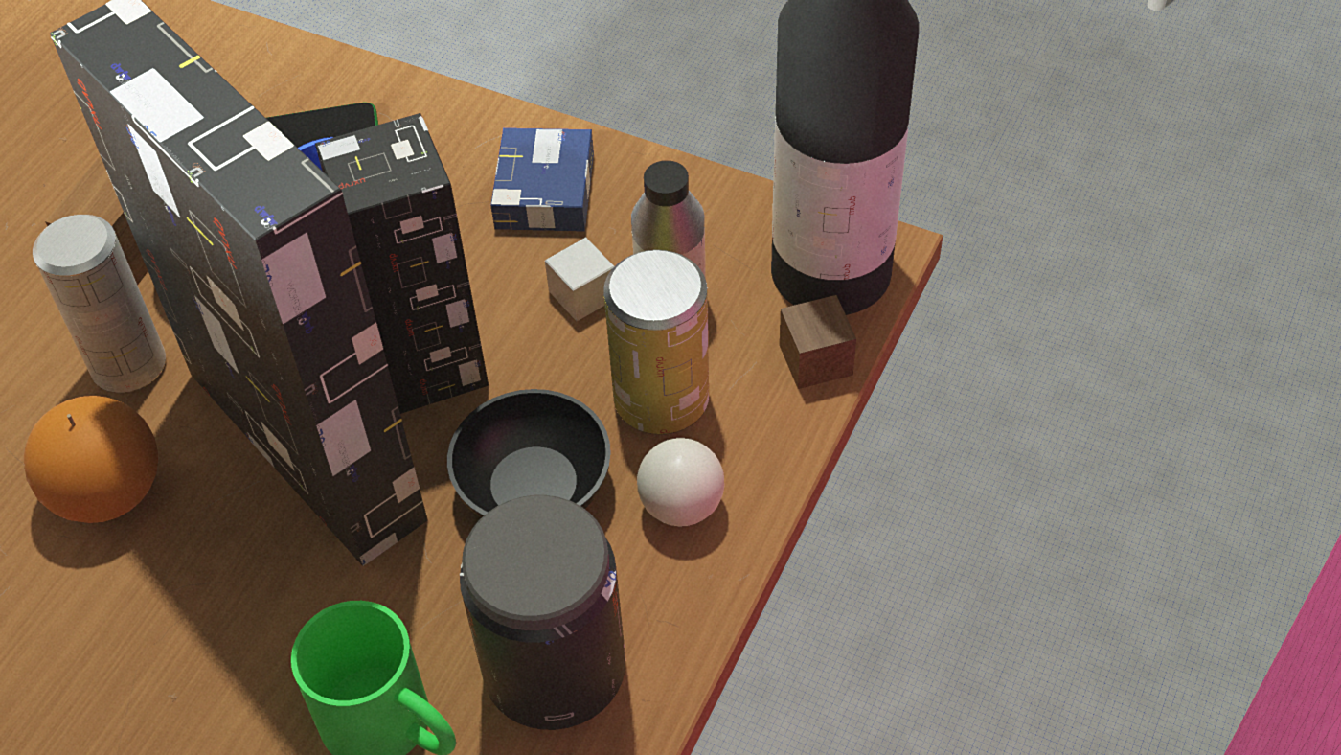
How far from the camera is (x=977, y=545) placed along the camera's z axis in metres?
2.143

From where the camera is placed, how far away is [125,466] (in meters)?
1.098

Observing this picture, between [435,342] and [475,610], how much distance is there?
0.806ft

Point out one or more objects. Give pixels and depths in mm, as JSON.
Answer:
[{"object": "box", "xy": [410, 258], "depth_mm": 1074}]

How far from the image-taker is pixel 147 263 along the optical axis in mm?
1108

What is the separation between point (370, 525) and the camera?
109.0cm

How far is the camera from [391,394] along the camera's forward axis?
102.0cm

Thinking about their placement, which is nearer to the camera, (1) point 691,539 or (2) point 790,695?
(1) point 691,539

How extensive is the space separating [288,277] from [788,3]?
1.213 ft

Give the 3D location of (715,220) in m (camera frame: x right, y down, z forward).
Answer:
(0.033, -0.117, 1.288)

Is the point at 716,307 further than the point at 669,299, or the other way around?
the point at 716,307

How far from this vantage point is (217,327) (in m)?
1.050

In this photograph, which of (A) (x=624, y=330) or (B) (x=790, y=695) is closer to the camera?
(A) (x=624, y=330)

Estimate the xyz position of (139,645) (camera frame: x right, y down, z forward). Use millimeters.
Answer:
(-335, 169, 1084)

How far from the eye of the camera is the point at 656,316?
3.531 ft

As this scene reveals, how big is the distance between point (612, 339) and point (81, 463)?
1.129 feet

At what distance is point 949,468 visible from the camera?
221.5 cm

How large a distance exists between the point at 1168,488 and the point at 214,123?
5.152 ft
